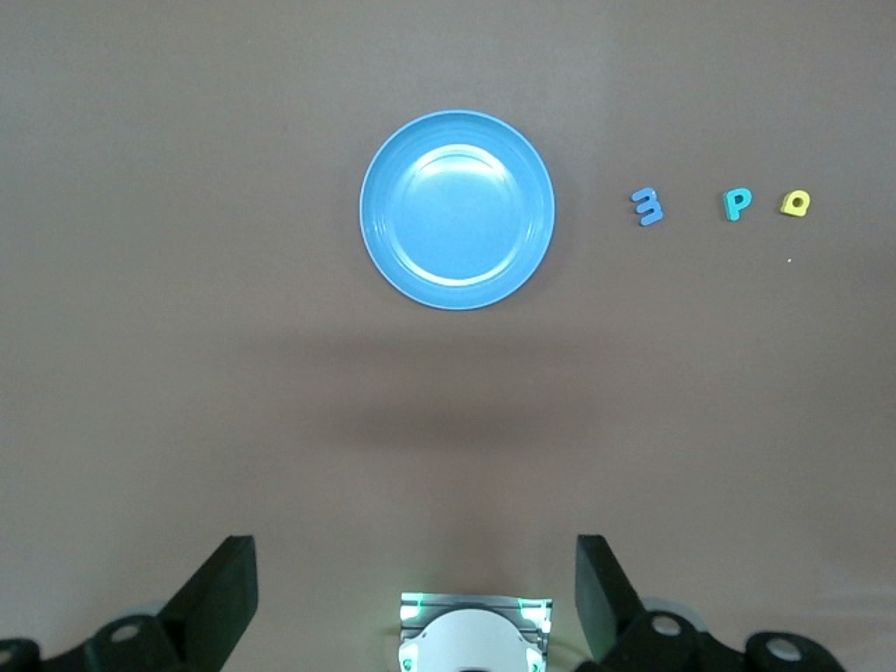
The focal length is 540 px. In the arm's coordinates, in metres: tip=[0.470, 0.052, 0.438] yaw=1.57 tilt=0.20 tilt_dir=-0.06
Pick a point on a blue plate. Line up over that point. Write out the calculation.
Blue plate: at (457, 210)
Going straight down, the gripper lands at: (446, 285)
Error right in the image ~ 0.012 m
Error up in the image ~ 0.078 m
Image right, in the arm's axes = (cos(yaw), sin(yaw)) = (cos(1.57), sin(1.57)) = (0.001, 1.000)
Image up, in the arm's axes = (-sin(yaw), cos(yaw)) = (-1.000, 0.001)
Move = error right * image right + error up * image up = 0.012 * (0.001, 1.000) + 0.078 * (-1.000, 0.001) = (-0.078, 0.012) m
Goal = tip + move = (0.470, 0.052) + (-0.078, 0.012) = (0.392, 0.064) m
Distance to move = sqrt((-0.078)**2 + 0.012**2) = 0.079 m
Lined up to begin with (within 0.02 m)? 0.079 >= 0.02, so no
